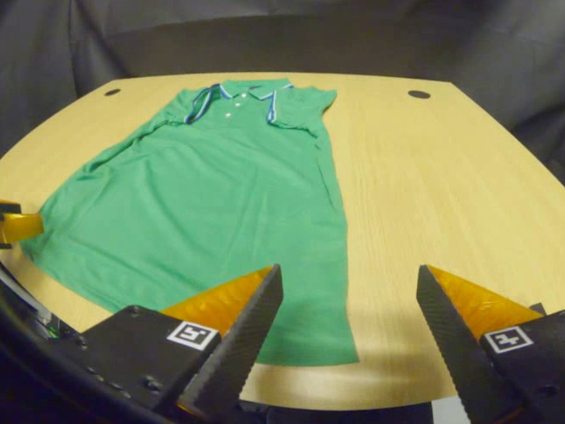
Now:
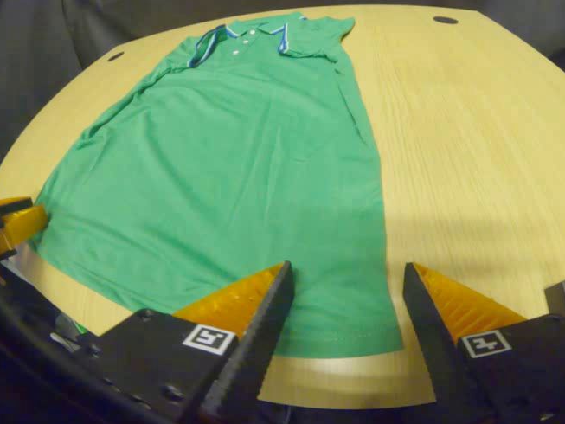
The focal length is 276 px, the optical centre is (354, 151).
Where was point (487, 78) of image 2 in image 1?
[447, 152]
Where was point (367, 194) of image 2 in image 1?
[334, 250]
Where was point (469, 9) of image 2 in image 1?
[443, 81]
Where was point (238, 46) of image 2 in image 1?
[230, 108]
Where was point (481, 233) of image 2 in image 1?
hidden
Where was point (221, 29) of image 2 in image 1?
[215, 88]
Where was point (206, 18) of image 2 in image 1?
[202, 70]
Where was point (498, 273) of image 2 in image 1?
hidden
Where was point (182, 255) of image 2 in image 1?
[181, 287]
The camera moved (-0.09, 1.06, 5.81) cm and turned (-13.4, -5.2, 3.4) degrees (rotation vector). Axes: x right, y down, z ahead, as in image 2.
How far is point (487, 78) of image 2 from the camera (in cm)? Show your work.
Match in image 1: (447, 152)
Lens distortion: too large to triangulate
Estimated depth ≈ 32.5 cm
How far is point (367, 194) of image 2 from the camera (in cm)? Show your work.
Match in image 1: (334, 250)
Lens distortion: too large to triangulate
Estimated depth ≈ 20.5 cm
